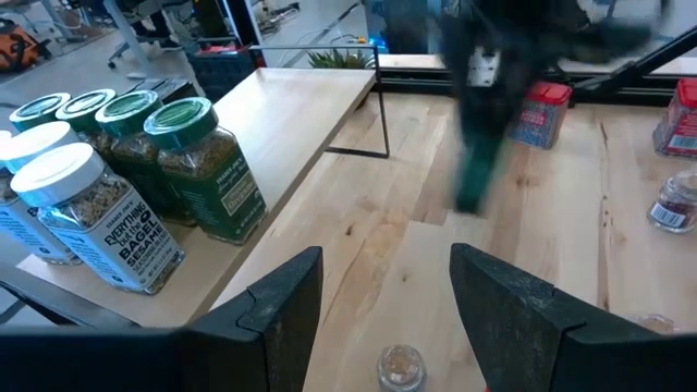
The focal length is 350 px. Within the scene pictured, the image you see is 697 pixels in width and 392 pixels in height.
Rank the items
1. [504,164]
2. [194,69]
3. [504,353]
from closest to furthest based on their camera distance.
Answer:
[504,353] → [504,164] → [194,69]

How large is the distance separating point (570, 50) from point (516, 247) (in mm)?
231

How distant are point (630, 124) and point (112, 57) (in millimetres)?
4812

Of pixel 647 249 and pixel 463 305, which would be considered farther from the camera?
pixel 647 249

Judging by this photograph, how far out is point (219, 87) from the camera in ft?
8.235

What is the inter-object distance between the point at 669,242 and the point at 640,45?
10.13 inches

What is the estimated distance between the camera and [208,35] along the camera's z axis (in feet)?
10.120

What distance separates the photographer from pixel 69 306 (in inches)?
8.86

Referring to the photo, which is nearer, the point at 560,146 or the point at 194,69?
the point at 560,146

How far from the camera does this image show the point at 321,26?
3482 mm

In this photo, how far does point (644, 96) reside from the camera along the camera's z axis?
550 millimetres

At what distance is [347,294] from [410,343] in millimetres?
88

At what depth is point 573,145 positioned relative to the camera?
0.519m

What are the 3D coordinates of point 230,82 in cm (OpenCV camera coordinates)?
(-83.5, -81.3, 243.7)

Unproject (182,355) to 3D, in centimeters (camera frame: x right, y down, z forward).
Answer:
(-1.7, 1.6, 3.5)

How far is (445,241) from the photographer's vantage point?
43.2 cm

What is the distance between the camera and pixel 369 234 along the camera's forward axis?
0.461 metres

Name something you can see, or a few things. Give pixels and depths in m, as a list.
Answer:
- white-lidded jar (93, 218): 0.207 m
